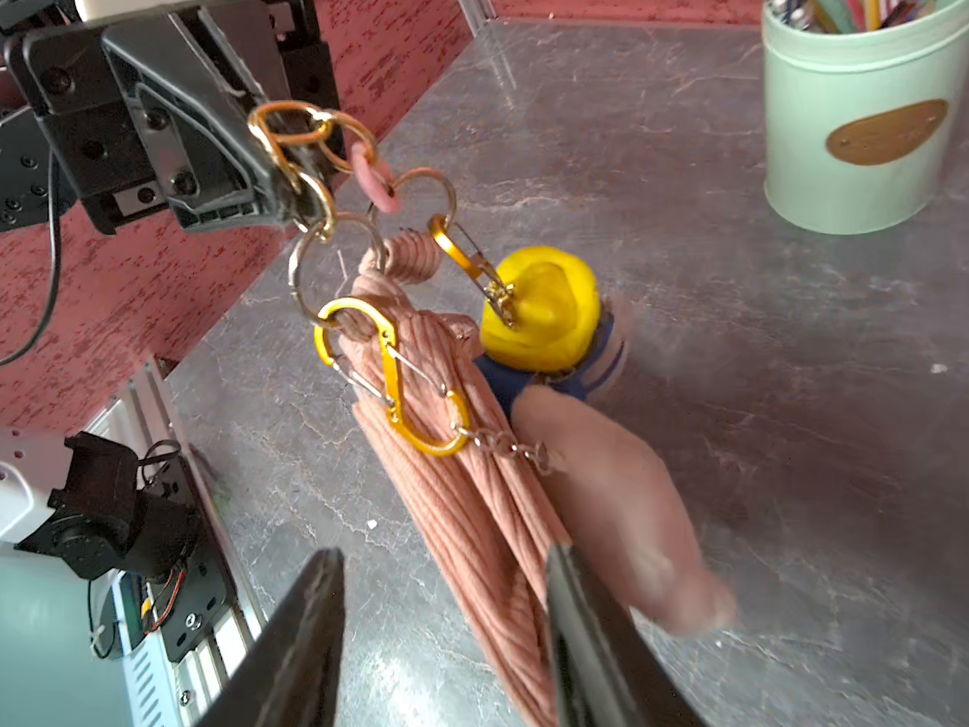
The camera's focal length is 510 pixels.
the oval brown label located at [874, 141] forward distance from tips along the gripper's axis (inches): 10
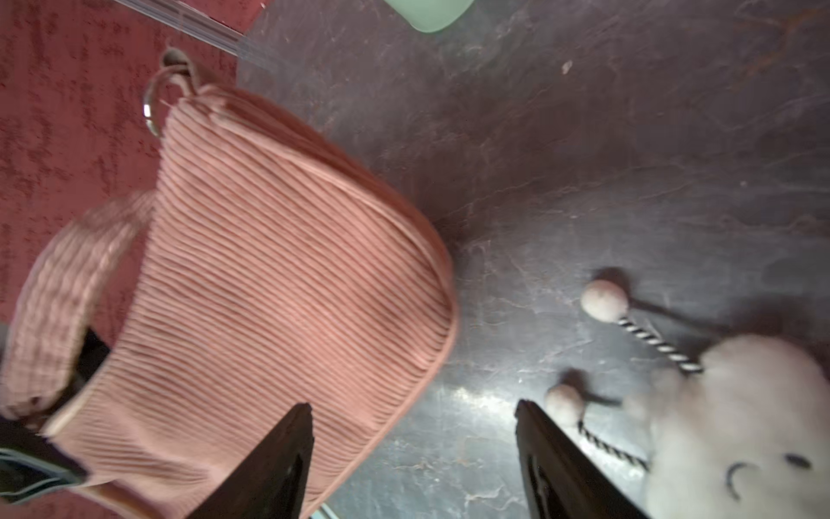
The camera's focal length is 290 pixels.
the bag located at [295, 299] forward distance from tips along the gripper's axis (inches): 2
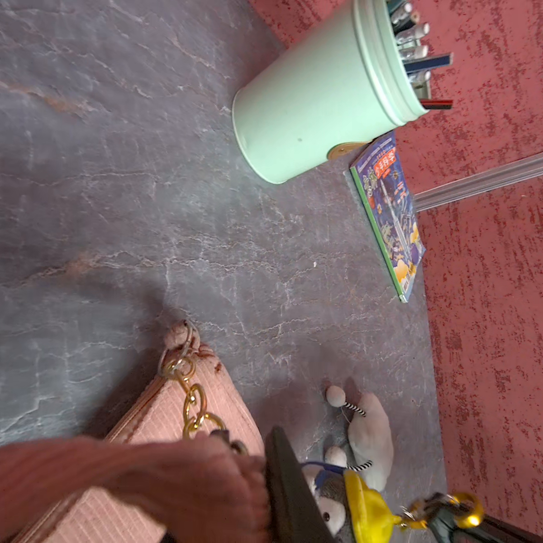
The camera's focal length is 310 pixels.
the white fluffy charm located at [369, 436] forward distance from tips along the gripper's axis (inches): 7
